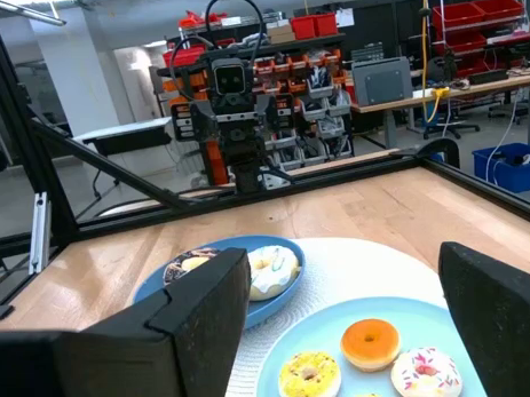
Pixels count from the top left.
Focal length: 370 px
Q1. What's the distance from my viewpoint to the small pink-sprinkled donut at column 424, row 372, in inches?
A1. about 11 inches

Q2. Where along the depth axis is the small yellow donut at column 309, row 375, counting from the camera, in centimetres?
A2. about 29 centimetres

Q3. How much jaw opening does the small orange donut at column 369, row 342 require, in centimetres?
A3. about 5 centimetres

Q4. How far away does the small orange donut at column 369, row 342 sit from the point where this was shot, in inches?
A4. about 12 inches

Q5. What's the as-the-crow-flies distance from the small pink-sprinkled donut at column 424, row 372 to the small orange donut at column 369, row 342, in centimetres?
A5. about 5 centimetres

